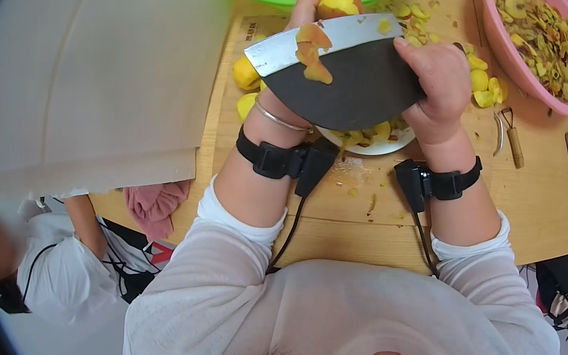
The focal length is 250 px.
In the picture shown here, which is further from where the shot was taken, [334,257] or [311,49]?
[334,257]

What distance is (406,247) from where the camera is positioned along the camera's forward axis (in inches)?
13.29

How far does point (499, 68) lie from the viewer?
0.921ft

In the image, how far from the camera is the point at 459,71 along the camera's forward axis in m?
0.175

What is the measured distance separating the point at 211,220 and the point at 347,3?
0.885 feet

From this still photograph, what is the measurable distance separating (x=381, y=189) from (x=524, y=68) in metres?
0.300

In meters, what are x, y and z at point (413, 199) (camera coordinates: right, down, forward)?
(0.165, 0.031, 0.289)

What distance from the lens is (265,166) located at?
0.840ft

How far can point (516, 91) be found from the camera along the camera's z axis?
0.918 ft

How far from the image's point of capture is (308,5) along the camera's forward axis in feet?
0.581

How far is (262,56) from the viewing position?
5.97 inches

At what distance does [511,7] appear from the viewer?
0.702 feet

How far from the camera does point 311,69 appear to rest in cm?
16.0

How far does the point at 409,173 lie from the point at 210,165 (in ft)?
0.990

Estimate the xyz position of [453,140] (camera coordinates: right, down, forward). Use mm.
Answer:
(185, -39, 225)

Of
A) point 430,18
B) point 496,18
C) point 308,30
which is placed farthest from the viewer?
point 430,18

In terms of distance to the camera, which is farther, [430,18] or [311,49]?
[430,18]

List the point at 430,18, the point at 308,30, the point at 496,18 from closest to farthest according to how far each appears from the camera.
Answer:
the point at 308,30 → the point at 496,18 → the point at 430,18

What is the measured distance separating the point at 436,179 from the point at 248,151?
0.220 meters

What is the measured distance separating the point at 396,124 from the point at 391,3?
0.780 feet

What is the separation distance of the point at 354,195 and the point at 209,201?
197mm

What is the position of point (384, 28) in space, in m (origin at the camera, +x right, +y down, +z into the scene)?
(0.085, -0.136, 0.181)
